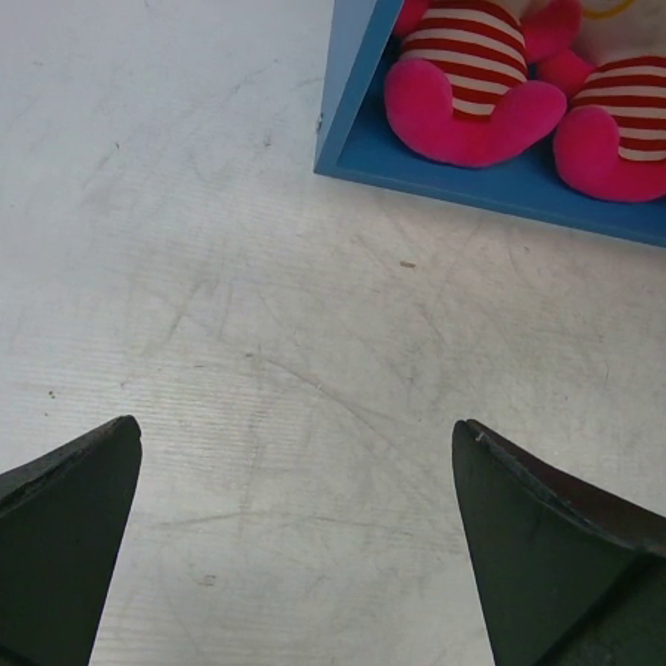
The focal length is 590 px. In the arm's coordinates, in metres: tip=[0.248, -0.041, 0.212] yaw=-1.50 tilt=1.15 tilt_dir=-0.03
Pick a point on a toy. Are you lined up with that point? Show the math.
Toy: pixel (461, 97)
Going straight down, the gripper lands at: (241, 477)
Gap right in the picture ≈ 0.116 m
Gap up in the picture ≈ 0.220 m
Picture right, in the arm's axes = (cos(yaw), sin(yaw)) = (cos(-1.50), sin(-1.50)) = (0.071, -0.997)
Picture up, in the arm's axes = (-sin(yaw), cos(yaw)) = (0.997, 0.071)
Move = gap right · picture right + gap up · picture up = 0.116 · (0.071, -0.997) + 0.220 · (0.997, 0.071) = (0.228, -0.100) m
Target = tip + move = (0.248, -0.041) + (0.228, -0.100) = (0.476, -0.141) m
Length of the move = √(0.228² + (-0.100)²) = 0.249 m
Lined up (within 0.02 m)? 0.249 ≥ 0.02, so no
